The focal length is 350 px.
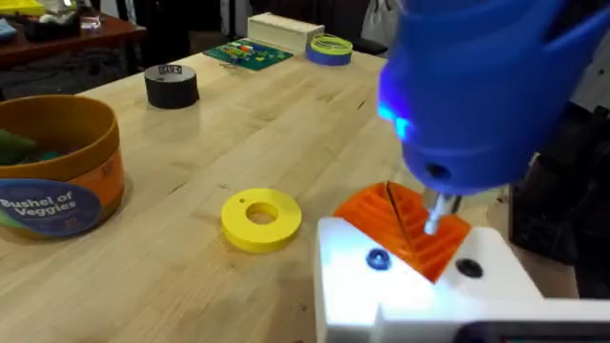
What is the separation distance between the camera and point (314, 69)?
83.8cm

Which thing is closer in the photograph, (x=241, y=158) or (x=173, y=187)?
(x=173, y=187)

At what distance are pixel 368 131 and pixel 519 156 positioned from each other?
0.506m

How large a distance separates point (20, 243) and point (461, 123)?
0.410 m

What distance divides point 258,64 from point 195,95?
0.238 metres

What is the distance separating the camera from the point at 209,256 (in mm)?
352

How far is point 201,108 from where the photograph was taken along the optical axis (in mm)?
611

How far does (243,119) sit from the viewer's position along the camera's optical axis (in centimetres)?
59.5

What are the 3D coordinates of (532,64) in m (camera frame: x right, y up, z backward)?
(0.057, 0.028, -0.086)

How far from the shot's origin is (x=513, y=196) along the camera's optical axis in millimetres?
472

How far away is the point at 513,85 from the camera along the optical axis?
9.0 centimetres

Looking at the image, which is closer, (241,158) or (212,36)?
(241,158)

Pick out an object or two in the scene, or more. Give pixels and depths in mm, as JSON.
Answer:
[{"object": "green circuit board", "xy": [246, 55], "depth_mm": 846}]

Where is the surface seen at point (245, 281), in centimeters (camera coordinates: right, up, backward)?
(-5.4, -10.2, -33.2)

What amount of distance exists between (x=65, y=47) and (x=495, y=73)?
1.342 meters

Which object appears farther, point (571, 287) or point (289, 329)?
point (571, 287)

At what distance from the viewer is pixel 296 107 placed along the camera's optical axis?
0.656 meters

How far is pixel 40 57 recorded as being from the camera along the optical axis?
3.435ft
